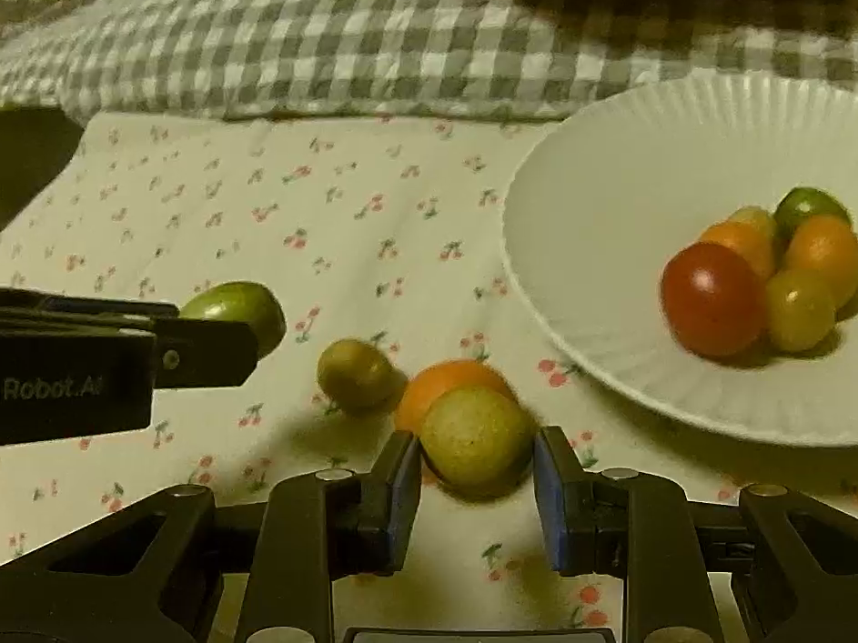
Query: the red tomato at pixel (715, 307) how wide
Result: 1.3 inches.
Query: What's the camera depth reading for the white plate?
Result: 11.6 inches.
